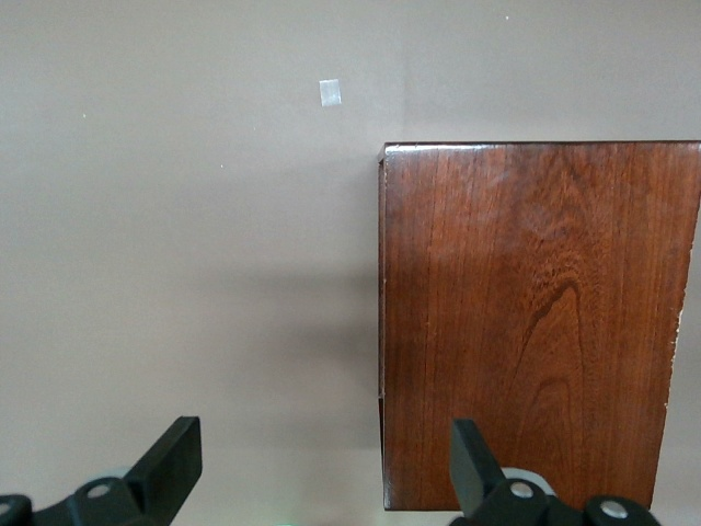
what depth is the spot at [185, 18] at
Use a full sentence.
The photo places the spot at [185, 18] at a depth of 50.6 centimeters.
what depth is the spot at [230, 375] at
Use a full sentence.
The photo places the spot at [230, 375] at a depth of 60.4 centimeters.
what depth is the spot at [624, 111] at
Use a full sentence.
The photo places the spot at [624, 111] at a depth of 52.0 centimeters.
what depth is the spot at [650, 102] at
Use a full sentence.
The photo places the spot at [650, 102] at a depth of 51.7 centimeters.
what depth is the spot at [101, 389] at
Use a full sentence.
The photo places the spot at [101, 389] at a depth of 61.4 centimeters.
